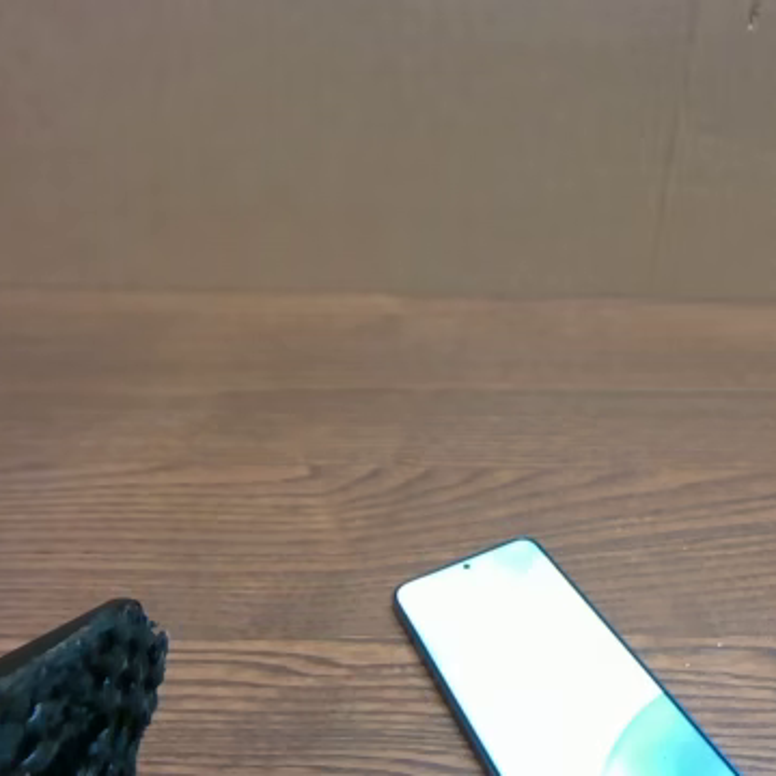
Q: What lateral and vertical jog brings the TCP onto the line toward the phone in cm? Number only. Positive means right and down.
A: 2.6, 15.1
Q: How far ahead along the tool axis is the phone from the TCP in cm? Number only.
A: 11.2
